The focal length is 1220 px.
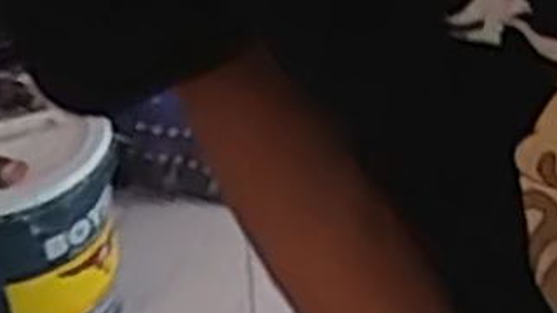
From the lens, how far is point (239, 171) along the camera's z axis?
0.494m

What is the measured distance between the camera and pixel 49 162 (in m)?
1.571

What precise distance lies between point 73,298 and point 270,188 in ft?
3.910

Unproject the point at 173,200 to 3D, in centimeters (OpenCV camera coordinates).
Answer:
(-16.3, 6.9, 189.7)

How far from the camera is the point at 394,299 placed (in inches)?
19.55

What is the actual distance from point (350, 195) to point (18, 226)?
106.2cm

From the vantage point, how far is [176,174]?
1.912 meters

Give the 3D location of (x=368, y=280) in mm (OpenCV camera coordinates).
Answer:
(37, 51, 497)

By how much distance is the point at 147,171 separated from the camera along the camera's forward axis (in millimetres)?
1890

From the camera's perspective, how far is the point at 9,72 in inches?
65.55

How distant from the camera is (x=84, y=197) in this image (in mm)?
1560

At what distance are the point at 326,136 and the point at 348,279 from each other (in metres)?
0.060

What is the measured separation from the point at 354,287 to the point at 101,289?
1.207 meters

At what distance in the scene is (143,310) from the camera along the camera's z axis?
5.978 ft

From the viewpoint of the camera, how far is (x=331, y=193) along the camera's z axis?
49.1cm

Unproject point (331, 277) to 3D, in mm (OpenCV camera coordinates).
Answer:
(22, 50, 499)
